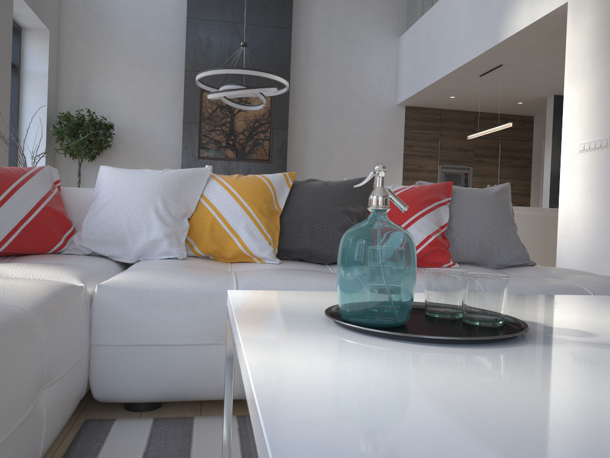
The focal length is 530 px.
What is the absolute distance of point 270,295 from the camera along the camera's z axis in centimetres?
115

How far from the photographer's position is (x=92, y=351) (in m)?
1.52

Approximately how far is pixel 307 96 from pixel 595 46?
4645 mm

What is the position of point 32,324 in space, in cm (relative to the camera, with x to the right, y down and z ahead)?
(-55, 19, 106)

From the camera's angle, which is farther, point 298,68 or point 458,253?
point 298,68

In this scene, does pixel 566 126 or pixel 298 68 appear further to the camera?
pixel 298 68

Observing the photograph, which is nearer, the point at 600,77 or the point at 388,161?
the point at 600,77

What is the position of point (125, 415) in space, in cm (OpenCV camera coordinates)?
(-54, 57, 160)

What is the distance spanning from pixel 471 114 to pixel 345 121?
6.95 ft

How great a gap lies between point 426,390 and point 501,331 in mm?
357

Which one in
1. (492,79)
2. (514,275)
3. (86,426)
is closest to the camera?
(86,426)

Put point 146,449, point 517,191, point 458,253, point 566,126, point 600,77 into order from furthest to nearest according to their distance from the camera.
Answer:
point 517,191 > point 566,126 > point 600,77 > point 458,253 > point 146,449

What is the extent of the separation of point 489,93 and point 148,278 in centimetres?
684

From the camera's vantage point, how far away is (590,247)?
3984 millimetres

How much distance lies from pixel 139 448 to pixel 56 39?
738 centimetres

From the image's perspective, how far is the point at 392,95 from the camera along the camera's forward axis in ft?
27.3

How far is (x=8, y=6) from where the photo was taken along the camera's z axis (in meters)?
5.57

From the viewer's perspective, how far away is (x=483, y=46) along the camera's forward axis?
5.69 meters

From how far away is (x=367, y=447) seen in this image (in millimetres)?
388

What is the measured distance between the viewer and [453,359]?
0.66 metres

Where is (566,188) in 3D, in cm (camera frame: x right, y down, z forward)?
(212, -33, 428)

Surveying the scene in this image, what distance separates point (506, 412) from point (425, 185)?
2.12 metres

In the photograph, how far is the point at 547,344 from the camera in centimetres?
76
